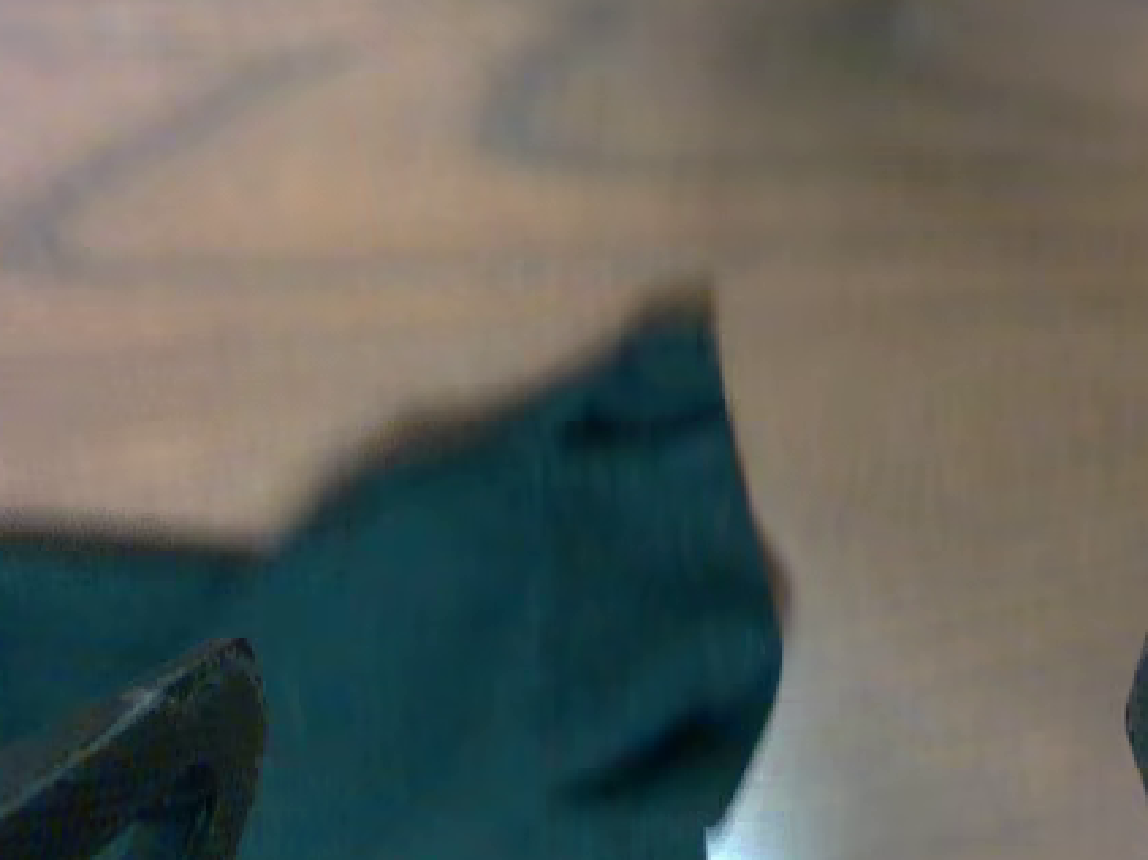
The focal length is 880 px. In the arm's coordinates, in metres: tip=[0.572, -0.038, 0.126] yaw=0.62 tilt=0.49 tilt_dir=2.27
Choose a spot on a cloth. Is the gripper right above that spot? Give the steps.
Cloth: pixel (508, 617)
Going straight down, the gripper lands at: (713, 551)
Offset right in the image ≈ -0.052 m
Offset up in the image ≈ -0.018 m
Image right, in the arm's axes = (cos(yaw), sin(yaw)) = (cos(0.62), sin(0.62)) = (0.814, 0.581)
Image up, in the arm's axes = (-sin(yaw), cos(yaw)) = (-0.581, 0.814)
Move = offset right × image right + offset up × image up = -0.052 × (0.814, 0.581) + (-0.018) × (-0.581, 0.814) = (-0.032, -0.045) m
Target = tip + move = (0.572, -0.038) + (-0.032, -0.045) = (0.540, -0.083) m
Length of the move = √((-0.032)² + (-0.045)²) = 0.055 m
Lined up (within 0.02 m)? 0.055 ≥ 0.02, so no
